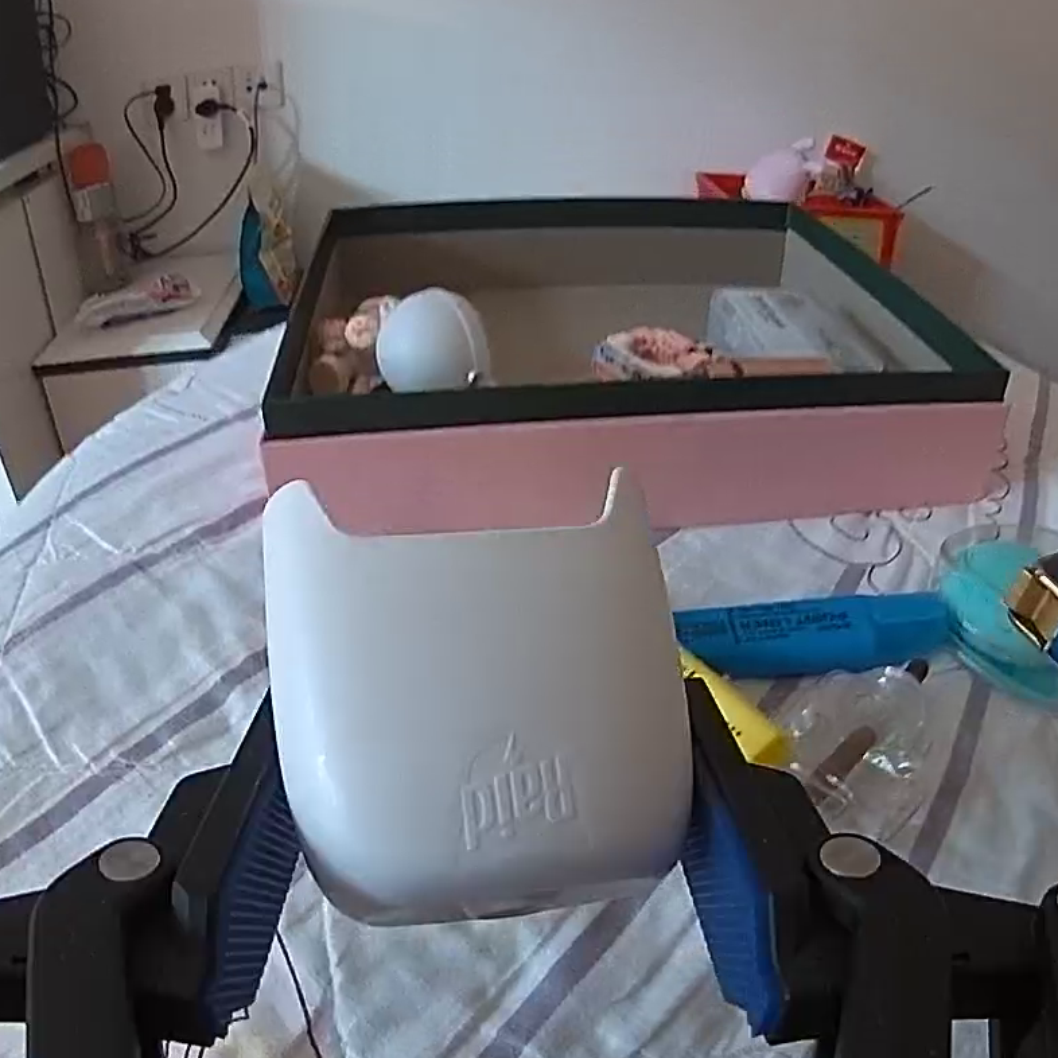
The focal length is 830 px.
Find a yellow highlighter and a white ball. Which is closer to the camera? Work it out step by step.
Yellow highlighter: pixel (771, 739), depth ≈ 17.4 cm
White ball: pixel (435, 331), depth ≈ 29.0 cm
Depths: 17.4 < 29.0
Closer to the camera: yellow highlighter
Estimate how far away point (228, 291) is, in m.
1.28
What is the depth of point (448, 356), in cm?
28.9
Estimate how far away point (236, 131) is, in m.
1.32
